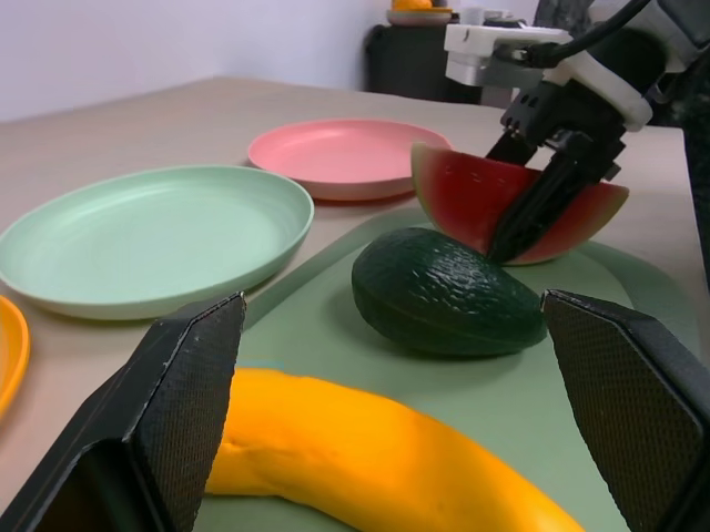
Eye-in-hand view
> Please provide the camera-relative position of the watermelon as an (x, y, z) triple in m, using the convention x right, y down, z forward.
(0.066, -0.052, 0.253)
> xyz of the curved yellow toy banana relative to the camera, in m, axes x right, y down, z forward.
(-0.004, 0.056, 0.132)
> Determine the 3D coordinates of the avocado in the camera frame, defined as x right, y down, z forward, and express them in m.
(0.030, 0.010, 0.185)
